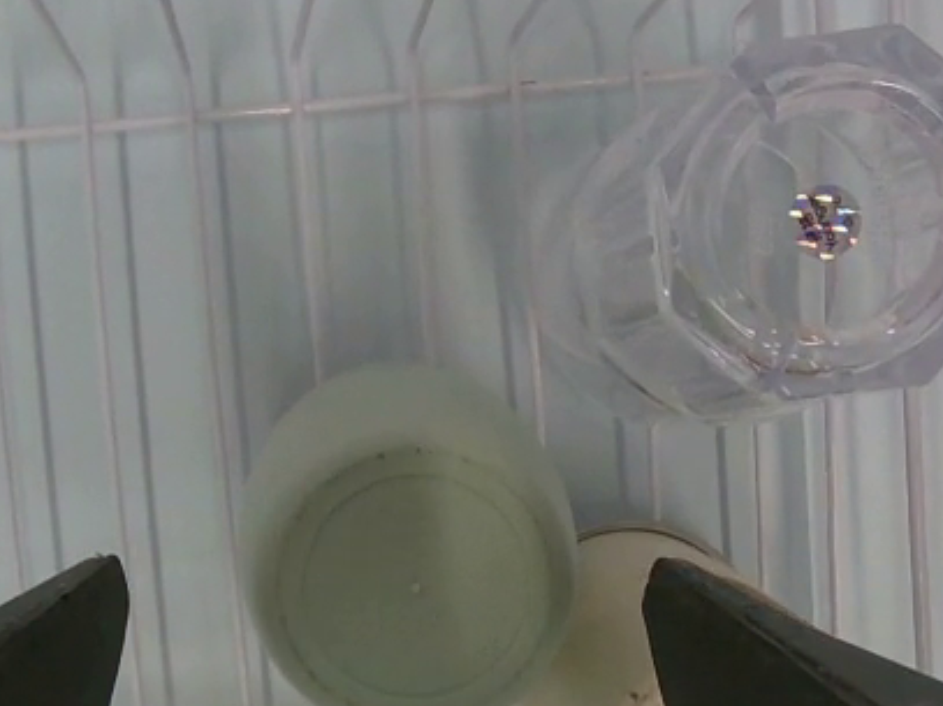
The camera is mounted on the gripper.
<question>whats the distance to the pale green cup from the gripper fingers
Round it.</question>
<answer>1 cm</answer>
